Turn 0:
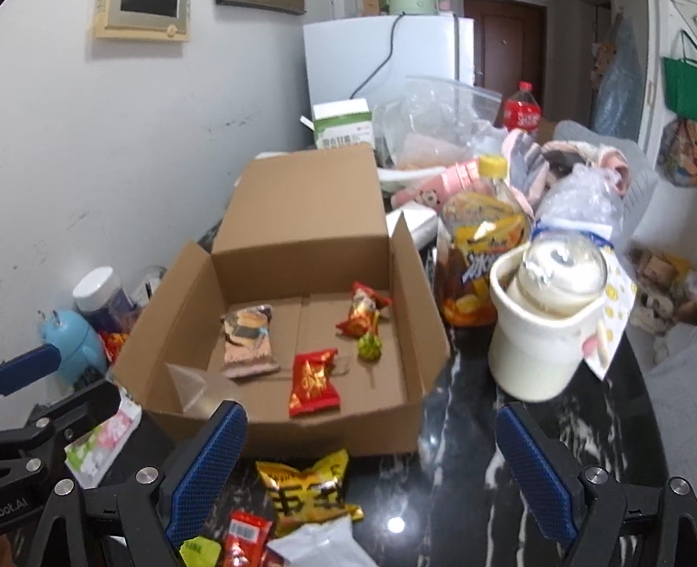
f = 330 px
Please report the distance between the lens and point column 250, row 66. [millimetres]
738 millimetres.
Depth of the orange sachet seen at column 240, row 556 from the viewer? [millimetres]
It's 190 millimetres away.
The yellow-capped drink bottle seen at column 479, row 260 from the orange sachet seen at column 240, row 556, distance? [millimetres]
About 354 millimetres apart.
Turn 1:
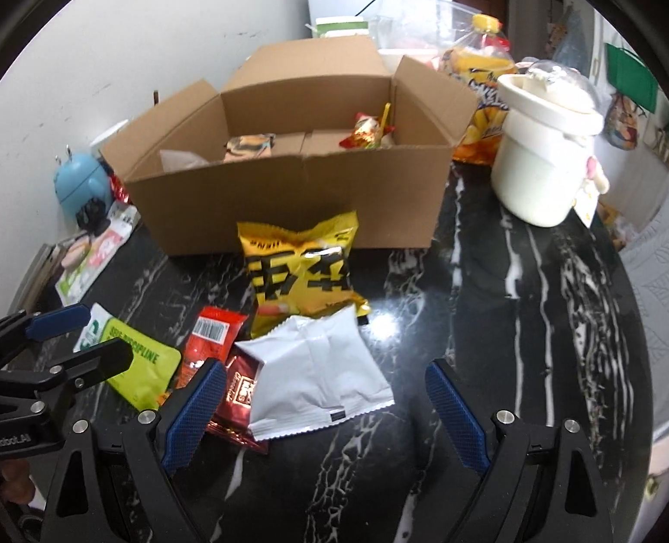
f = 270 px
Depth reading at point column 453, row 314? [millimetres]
Around 165 millimetres.
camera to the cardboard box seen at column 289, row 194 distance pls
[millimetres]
Maybe 156 millimetres.
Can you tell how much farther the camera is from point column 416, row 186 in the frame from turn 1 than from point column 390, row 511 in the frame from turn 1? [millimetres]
It's 61 millimetres deeper.
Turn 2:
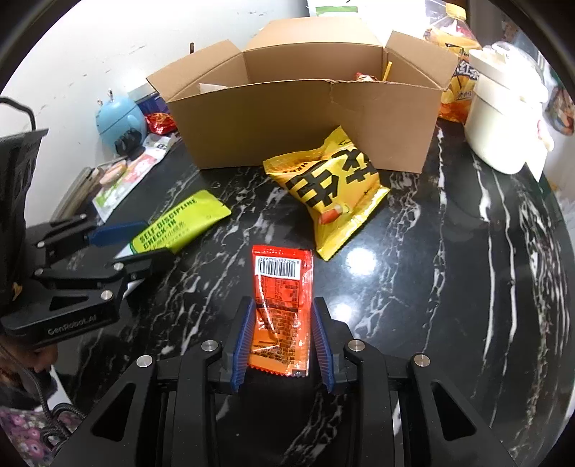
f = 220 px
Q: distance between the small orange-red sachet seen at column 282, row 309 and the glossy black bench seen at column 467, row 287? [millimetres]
I'd say 131 millimetres.
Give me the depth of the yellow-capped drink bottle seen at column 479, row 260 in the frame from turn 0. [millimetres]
Estimated at 322 millimetres.
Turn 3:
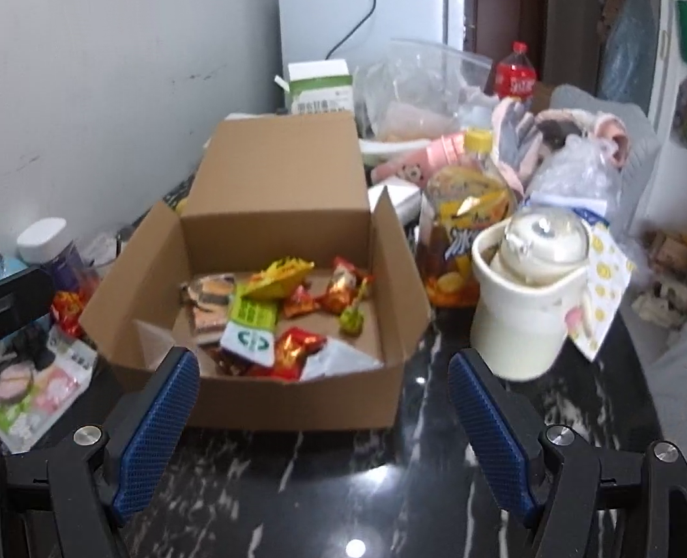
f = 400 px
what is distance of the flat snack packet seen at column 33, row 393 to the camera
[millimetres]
327 millimetres from the camera.
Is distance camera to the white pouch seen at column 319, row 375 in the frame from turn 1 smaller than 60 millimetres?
No
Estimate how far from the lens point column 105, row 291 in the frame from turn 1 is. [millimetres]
Approximately 193 millimetres.
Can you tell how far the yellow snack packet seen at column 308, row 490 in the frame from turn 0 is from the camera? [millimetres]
Close to 211 millimetres.
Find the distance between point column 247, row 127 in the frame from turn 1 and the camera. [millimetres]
Somewhere near 334 millimetres.
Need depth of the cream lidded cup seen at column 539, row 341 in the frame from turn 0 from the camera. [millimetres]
The camera is 230 millimetres from the cream lidded cup seen at column 539, row 341 in the frame from turn 0.
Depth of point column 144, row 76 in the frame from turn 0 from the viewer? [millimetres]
Maybe 435 millimetres.
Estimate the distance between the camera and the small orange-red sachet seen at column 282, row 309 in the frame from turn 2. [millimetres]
About 122 millimetres.
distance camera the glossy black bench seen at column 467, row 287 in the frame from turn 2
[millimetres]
That's 113 millimetres.
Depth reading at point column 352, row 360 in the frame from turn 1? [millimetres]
Close to 130 millimetres.
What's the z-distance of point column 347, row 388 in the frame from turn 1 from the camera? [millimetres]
It's about 125 millimetres away.
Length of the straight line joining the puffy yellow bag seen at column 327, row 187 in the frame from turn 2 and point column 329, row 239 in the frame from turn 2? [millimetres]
Roughly 35 millimetres.
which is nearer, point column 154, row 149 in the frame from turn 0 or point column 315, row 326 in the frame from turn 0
Point column 315, row 326 in the frame from turn 0 is closer.
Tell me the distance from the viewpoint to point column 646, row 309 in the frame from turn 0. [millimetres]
Around 1233 millimetres.
